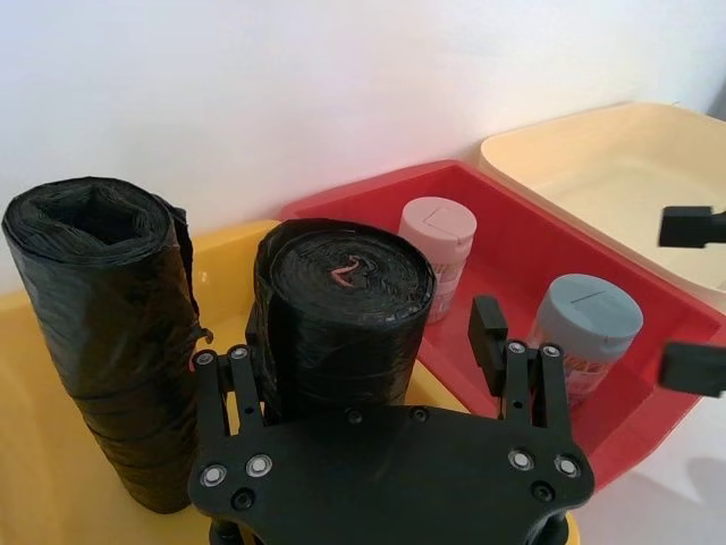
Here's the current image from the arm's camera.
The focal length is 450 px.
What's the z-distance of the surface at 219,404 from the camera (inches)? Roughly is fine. 5 in
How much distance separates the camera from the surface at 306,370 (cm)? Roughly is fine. 13 cm
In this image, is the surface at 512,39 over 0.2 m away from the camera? yes
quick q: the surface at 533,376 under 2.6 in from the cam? no
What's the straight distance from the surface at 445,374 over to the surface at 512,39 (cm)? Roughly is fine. 32 cm
